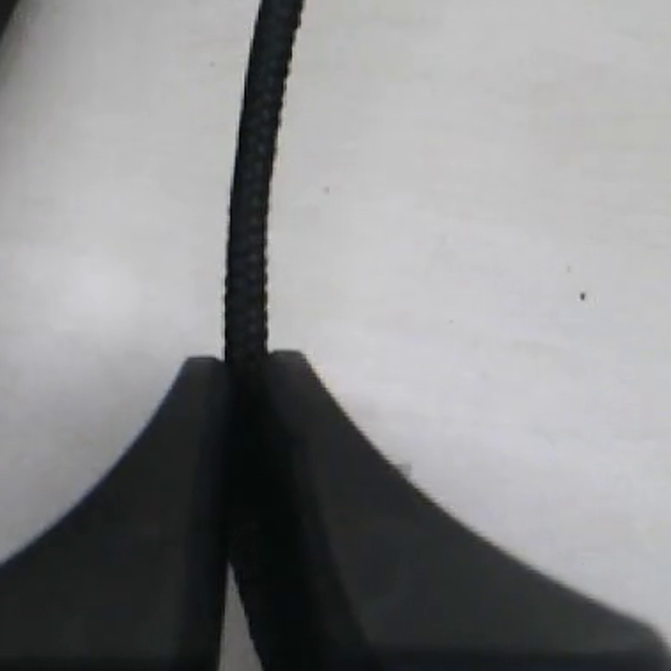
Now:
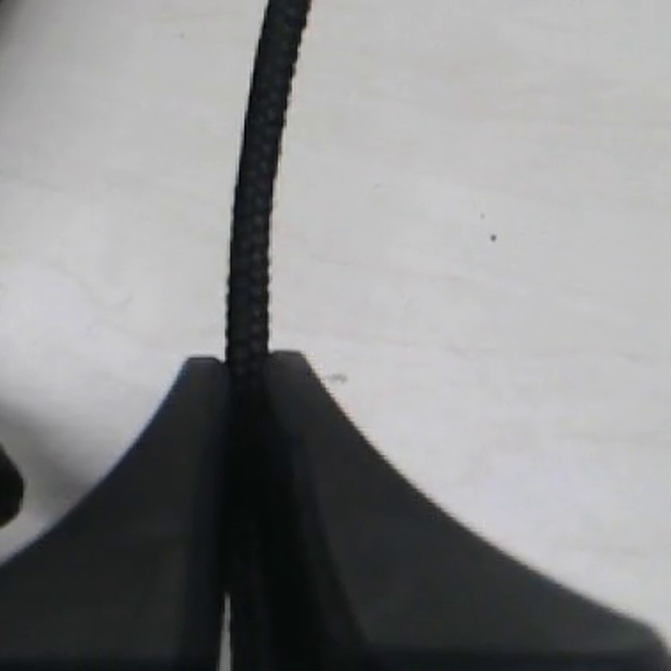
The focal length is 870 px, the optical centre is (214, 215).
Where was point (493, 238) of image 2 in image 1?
[582, 296]
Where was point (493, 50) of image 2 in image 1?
[577, 66]
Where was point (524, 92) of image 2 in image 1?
[616, 117]
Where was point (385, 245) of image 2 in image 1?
[453, 307]
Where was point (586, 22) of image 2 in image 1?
out of view
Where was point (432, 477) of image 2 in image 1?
hidden
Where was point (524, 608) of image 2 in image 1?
on the gripper
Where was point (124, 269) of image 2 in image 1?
[153, 345]
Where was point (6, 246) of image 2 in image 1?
[18, 322]
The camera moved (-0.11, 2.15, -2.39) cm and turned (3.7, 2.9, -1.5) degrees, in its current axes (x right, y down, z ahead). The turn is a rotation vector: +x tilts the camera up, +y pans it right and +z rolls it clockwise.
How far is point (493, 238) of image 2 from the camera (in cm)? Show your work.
Match in image 1: (582, 296)
Lens distortion: small
With the camera's turn undone = (582, 296) rotated by (-3.7, -2.9, 1.5) degrees = (531, 360)
Shift in y = 360 - 238 = 122 px
Pixels from centre = 360 - 215 = 145 px
Depth = (focal length × move down - pixels from centre × move ahead) / shift = (870 × 2.15 - 145 × (-2.39)) / 122 = (1870.5 - (-346.55)) / 122 = 2217.05 / 122 = 18.2 cm
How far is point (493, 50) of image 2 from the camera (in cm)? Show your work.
Match in image 1: (577, 66)
Lens distortion: small
With the camera's turn undone = (577, 66) rotated by (-3.7, -2.9, 1.5) degrees = (526, 134)
Shift in y = 134 - 50 = 84 px
Pixels from centre = 134 - 215 = -81 px
Depth = (focal length × move down - pixels from centre × move ahead) / shift = (870 × 2.15 - (-81) × (-2.39)) / 84 = (1870.5 - 193.59) / 84 = 1676.91 / 84 = 20.0 cm
